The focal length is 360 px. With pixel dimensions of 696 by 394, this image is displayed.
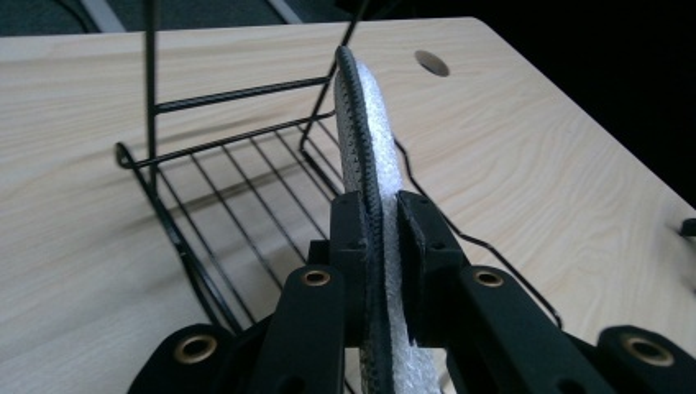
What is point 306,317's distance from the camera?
0.061 meters

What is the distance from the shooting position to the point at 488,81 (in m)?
0.471

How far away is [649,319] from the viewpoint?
12.47 inches

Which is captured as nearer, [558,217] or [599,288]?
[599,288]

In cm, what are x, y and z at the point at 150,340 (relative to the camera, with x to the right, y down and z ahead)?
(-8.8, 6.4, 15.8)

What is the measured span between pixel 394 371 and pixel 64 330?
14.5 centimetres

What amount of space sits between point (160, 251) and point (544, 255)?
0.296m

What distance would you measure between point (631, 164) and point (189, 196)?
1.912 ft

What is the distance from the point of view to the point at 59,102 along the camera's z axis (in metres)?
0.206

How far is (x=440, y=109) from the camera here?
37.9 cm

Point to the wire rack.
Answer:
(206,173)

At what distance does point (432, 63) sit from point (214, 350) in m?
0.442

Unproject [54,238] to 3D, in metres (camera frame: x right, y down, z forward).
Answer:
(-0.137, 0.019, 0.166)

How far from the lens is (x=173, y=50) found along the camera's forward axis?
0.883ft

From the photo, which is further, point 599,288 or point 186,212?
point 599,288

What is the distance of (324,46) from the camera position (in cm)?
35.6

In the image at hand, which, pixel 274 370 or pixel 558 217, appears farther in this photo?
pixel 558 217

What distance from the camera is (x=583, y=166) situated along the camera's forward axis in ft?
1.442
